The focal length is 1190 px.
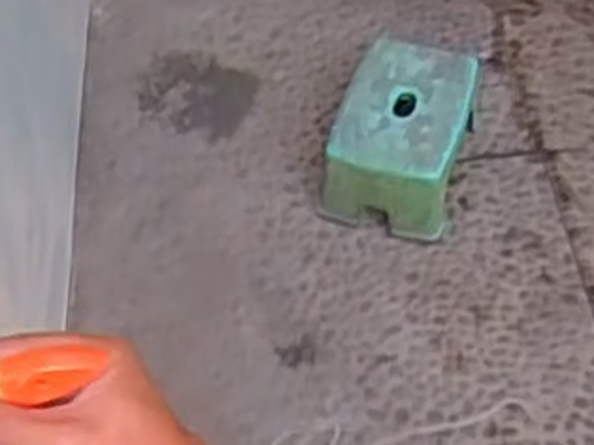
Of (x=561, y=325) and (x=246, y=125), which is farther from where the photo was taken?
(x=246, y=125)

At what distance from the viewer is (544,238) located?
1.81 metres

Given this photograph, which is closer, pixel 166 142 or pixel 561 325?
pixel 561 325

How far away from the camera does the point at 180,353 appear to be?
1787 mm

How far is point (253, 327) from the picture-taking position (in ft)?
5.64

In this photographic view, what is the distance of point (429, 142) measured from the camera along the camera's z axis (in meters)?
1.74

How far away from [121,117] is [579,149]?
2.463 ft

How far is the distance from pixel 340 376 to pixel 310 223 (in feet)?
0.89

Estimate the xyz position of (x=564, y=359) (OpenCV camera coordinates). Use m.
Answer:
(0.376, 0.192, 1.682)

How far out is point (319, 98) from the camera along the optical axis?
202.2cm

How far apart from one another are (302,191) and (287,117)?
0.503 feet

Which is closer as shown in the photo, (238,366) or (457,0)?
(238,366)

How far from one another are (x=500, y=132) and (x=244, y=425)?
2.168 feet

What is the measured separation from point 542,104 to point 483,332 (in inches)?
17.90

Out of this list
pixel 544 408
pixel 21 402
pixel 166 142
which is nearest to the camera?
pixel 21 402

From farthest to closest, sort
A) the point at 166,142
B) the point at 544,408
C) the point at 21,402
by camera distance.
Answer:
the point at 166,142 → the point at 544,408 → the point at 21,402

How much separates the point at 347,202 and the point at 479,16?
506 millimetres

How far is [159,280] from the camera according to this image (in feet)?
6.03

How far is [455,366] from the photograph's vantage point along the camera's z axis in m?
1.68

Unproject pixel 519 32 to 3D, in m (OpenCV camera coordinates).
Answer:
(0.387, -0.330, 2.067)

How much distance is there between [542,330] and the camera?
1708 mm

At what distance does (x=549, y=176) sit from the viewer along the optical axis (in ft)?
6.16

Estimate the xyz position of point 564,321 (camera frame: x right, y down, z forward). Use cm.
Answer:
(38.4, 14.2, 171.9)
